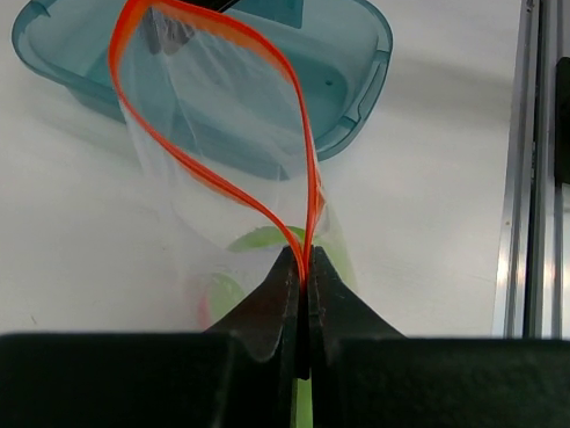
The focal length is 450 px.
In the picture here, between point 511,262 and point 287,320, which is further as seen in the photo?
point 511,262

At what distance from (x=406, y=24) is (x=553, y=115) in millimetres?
224

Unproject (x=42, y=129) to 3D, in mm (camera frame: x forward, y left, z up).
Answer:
(502, 264, 92)

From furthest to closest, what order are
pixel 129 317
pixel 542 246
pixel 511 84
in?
1. pixel 511 84
2. pixel 542 246
3. pixel 129 317

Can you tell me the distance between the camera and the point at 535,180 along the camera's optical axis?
1.600 ft

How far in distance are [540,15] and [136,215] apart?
0.631 m

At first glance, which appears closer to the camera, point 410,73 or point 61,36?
point 61,36

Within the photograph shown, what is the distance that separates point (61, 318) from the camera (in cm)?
40.6

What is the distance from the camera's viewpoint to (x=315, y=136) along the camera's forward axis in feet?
1.648

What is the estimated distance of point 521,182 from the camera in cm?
48.3

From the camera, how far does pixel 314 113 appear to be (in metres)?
0.520

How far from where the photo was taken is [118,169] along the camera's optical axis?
1.571ft

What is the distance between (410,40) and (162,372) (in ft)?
2.053

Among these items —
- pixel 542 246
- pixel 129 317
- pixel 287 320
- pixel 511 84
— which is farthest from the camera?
pixel 511 84

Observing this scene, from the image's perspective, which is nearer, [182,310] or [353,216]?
[182,310]

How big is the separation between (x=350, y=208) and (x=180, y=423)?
43.7cm

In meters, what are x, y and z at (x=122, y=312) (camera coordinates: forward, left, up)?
(0.408, 0.143, -0.086)

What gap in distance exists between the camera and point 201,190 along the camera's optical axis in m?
0.469

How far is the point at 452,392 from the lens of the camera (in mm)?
31

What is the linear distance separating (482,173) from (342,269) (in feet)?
0.653

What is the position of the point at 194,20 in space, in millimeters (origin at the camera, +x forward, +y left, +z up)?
(277, 56, 119)

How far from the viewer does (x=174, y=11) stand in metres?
0.269

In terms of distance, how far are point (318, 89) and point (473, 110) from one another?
0.620 feet
